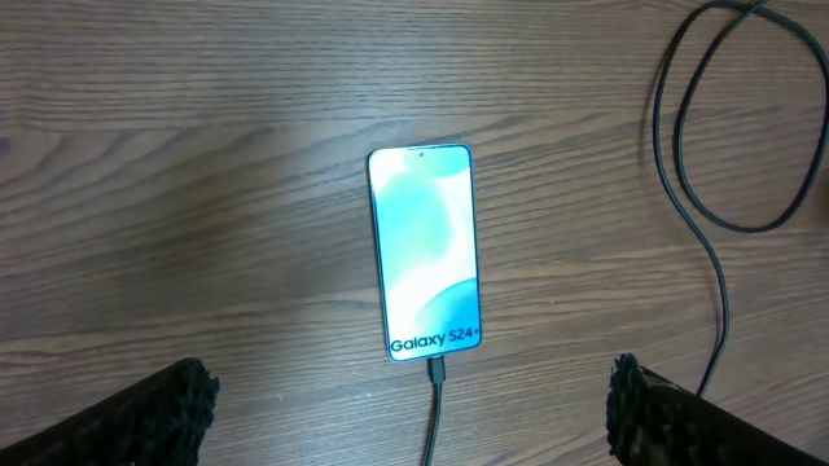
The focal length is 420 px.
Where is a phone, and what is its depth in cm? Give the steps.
Location: (419, 175)
Edges: (418, 146), (432, 354)
Span in the image = √((432 − 418)² + (354 − 146)²) = 208 px
Actual span ≈ 15.6 cm
Depth = focal length × actual span ÷ span in the image = 420 × 15.6 ÷ 208 = 31.5 cm
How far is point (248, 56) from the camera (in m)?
0.269
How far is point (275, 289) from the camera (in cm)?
29.5
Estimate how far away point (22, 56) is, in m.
0.240
